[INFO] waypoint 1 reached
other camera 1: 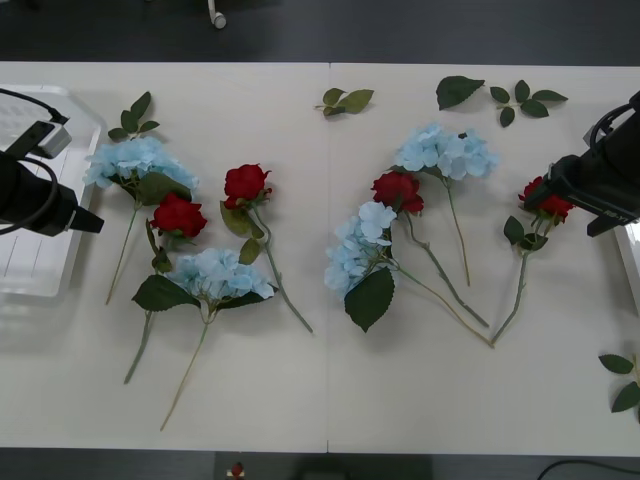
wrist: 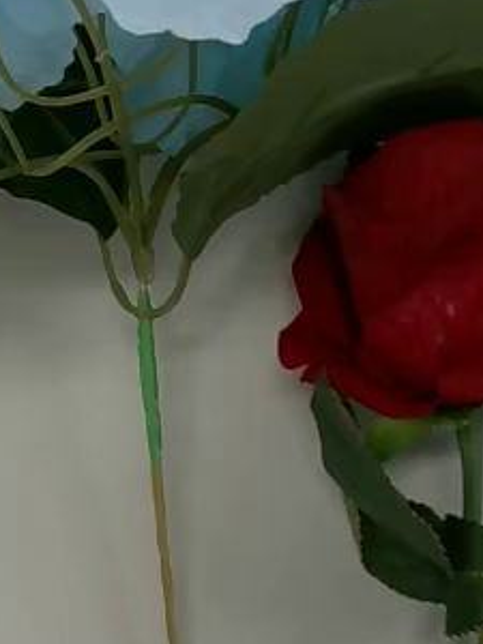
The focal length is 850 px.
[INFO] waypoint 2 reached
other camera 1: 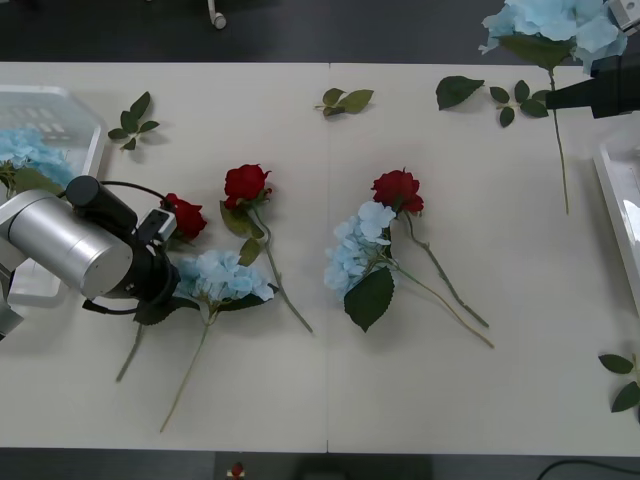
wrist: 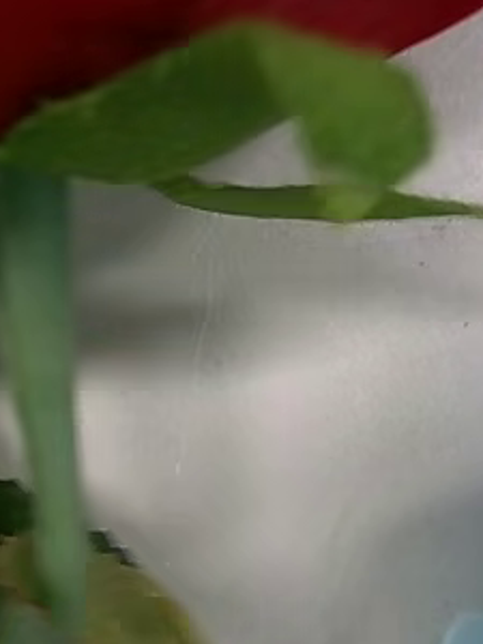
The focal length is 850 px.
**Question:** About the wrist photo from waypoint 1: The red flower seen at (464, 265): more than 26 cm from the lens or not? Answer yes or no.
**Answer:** no

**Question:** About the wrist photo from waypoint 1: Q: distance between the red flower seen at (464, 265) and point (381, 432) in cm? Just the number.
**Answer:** 5.2

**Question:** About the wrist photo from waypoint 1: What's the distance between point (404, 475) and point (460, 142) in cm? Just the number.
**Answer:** 10.3

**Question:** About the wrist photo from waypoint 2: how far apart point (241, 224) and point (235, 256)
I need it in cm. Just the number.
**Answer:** 0.3

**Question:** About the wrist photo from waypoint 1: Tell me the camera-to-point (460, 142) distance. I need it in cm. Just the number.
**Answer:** 18.6

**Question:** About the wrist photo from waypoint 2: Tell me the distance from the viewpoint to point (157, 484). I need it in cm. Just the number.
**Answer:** 9.8

